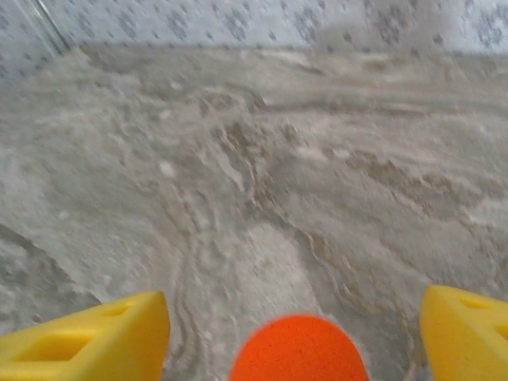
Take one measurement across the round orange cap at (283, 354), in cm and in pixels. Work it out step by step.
Real span ≈ 4.5 cm
Opposite edges: (238, 354), (359, 354)
Span in pixels = 359 − 238 = 121 px
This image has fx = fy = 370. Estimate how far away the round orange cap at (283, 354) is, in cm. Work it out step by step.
Depth = focal length × real span / span in pixels = 370 × 4.5 / 121 = 13.8 cm
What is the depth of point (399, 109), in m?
0.398
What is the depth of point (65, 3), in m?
0.688
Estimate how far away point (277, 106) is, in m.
0.446
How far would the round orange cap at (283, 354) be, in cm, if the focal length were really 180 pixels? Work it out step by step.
Depth = focal length × real span / span in pixels = 180 × 4.5 / 121 = 6.7 cm
